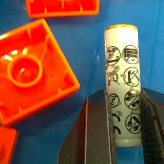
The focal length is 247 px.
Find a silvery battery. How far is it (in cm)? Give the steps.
Position in the image: (122, 60)
Edge pixels: (122, 24), (124, 146)
Span in pixels = √((124 − 122)² + (146 − 24)²) = 122 px
True span ≈ 5.1 cm
Distance = focal length × true span ÷ span in pixels = 247 × 5.1 ÷ 122 = 10.3 cm
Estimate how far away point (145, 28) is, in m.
0.130
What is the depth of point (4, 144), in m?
0.094
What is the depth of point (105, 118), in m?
0.077
